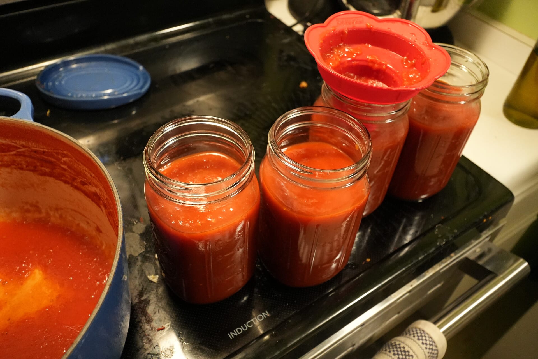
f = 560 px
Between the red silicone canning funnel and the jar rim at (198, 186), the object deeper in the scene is the red silicone canning funnel.
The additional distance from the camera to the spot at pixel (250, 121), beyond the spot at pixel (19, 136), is 22.6 cm.
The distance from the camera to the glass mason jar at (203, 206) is 43.3 cm.
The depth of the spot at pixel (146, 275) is 51.4 cm.
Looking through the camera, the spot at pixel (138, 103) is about 70.8 cm away.
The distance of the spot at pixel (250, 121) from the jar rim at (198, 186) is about 28.3 cm.
